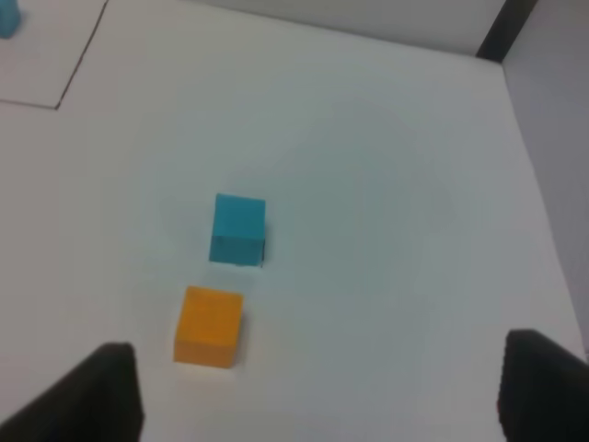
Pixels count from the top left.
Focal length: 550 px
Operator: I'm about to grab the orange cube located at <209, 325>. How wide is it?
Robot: I'd put it at 1.6 inches.
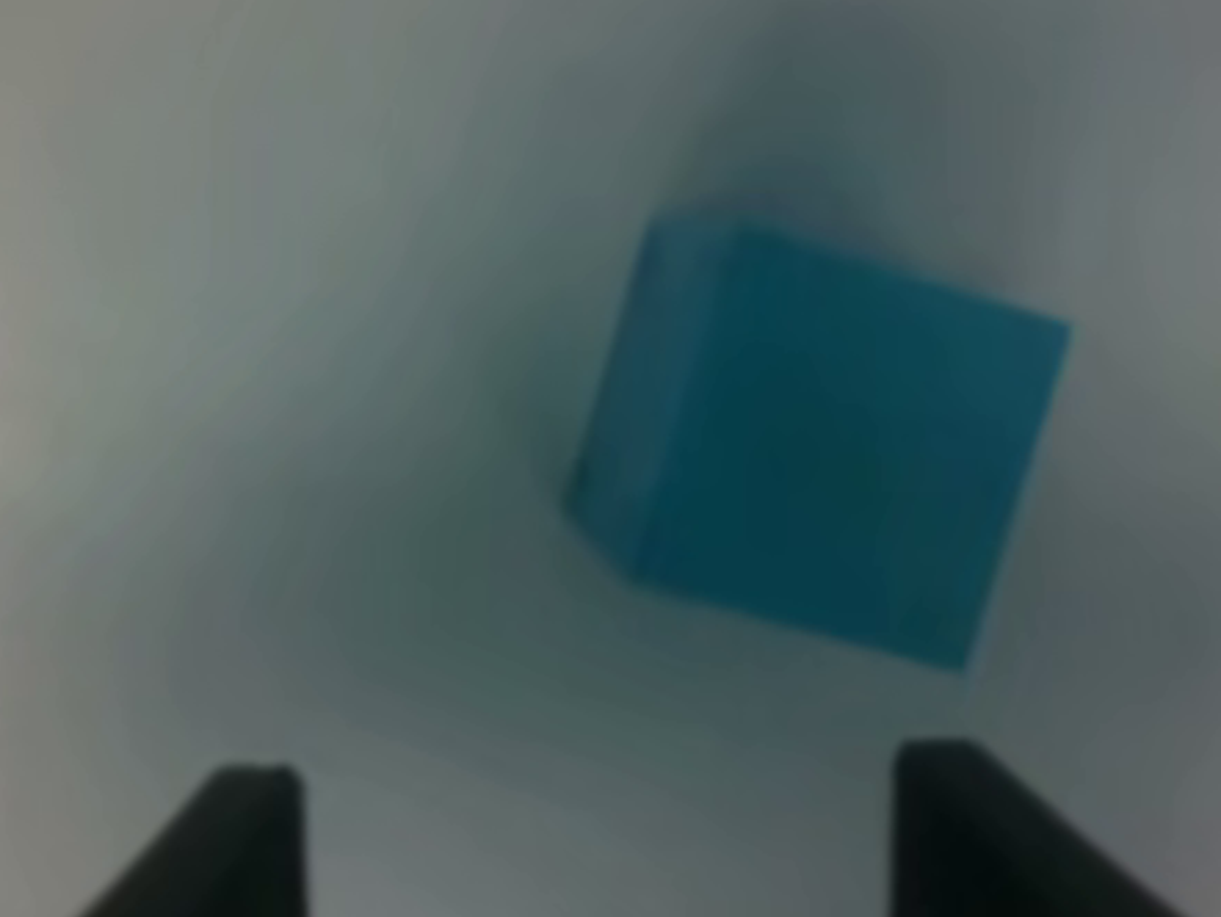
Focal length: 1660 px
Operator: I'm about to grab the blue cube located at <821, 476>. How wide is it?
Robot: I'd put it at 2.1 inches.
